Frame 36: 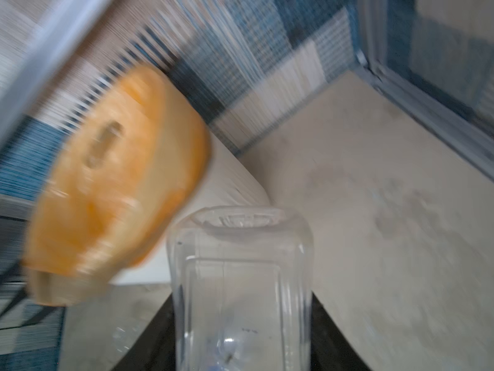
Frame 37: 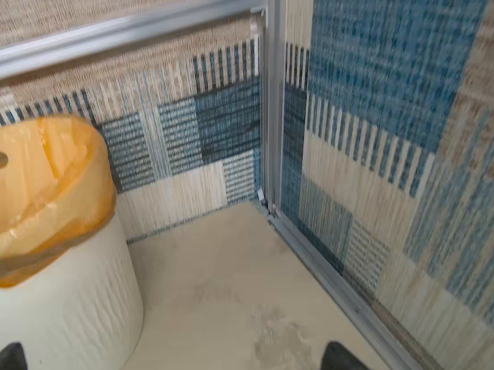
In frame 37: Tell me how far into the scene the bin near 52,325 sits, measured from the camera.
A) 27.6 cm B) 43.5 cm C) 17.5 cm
A

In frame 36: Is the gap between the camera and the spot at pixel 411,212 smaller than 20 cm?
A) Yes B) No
B

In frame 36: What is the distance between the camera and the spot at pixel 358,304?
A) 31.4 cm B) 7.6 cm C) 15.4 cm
A

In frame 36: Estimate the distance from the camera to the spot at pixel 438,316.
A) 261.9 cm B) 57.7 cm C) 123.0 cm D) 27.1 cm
D

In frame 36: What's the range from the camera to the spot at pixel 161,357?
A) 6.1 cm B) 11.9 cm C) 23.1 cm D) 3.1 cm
A

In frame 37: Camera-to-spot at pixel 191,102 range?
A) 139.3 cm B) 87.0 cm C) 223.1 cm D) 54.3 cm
D

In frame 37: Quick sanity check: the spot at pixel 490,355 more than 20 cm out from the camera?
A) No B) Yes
B

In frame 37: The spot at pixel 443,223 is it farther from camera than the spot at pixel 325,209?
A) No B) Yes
A

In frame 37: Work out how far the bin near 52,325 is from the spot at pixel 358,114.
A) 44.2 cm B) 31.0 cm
A

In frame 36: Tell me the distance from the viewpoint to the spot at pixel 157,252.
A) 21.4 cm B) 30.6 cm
A

